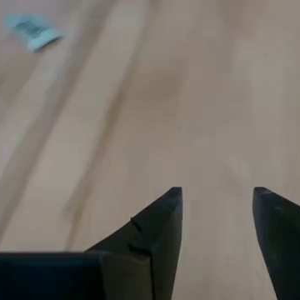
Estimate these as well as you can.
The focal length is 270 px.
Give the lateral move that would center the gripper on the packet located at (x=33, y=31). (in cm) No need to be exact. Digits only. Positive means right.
-17
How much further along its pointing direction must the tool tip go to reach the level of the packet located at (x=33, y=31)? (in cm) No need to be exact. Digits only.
20
